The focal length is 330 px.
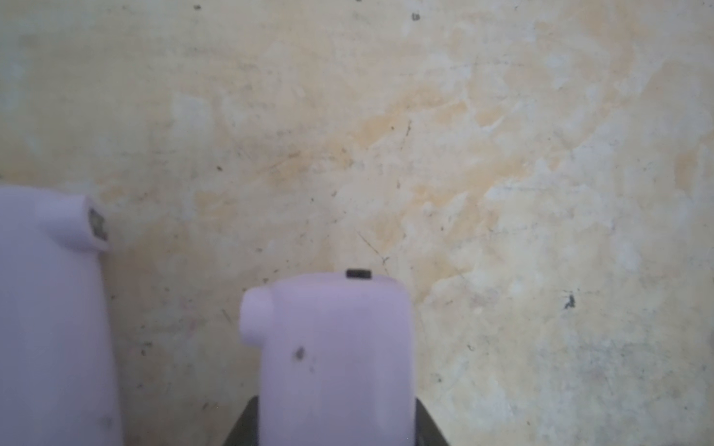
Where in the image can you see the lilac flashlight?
[335, 367]

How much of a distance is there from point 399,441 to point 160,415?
0.07 meters

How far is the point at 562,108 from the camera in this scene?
5.72 inches

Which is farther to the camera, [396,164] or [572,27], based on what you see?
[572,27]

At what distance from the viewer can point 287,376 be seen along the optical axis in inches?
2.62

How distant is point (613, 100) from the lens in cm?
15.4

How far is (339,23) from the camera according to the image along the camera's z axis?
0.11 m

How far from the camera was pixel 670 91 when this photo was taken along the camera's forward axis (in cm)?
16.6

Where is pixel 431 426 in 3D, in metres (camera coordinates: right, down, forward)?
(0.018, 0.048, 0.084)

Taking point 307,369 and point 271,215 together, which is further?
point 271,215

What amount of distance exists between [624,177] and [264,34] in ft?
0.53

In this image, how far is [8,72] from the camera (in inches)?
3.15

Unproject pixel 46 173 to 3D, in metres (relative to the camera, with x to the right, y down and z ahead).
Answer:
(-0.087, -0.013, 0.083)

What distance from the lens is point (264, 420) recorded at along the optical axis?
6.9 centimetres

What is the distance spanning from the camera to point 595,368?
0.15 m

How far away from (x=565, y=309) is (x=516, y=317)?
24 millimetres

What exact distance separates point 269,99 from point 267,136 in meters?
0.01
